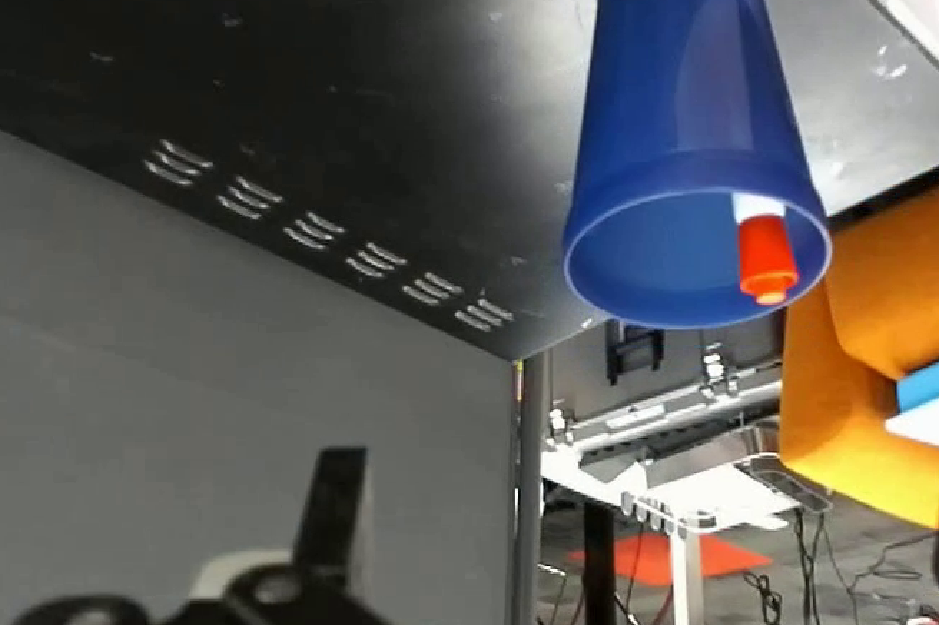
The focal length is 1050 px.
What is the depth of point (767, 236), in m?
0.356
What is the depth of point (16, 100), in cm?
48.7
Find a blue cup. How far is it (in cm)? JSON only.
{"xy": [680, 92], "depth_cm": 33.4}
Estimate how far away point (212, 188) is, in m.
0.540
